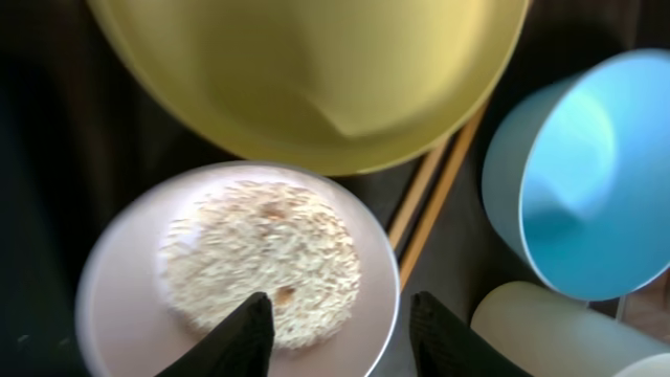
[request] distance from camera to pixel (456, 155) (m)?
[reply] 0.187
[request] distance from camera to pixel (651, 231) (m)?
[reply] 0.185
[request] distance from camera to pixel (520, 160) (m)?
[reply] 0.153
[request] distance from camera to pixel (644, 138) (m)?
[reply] 0.189
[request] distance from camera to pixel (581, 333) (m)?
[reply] 0.156
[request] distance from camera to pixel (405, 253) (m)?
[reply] 0.195
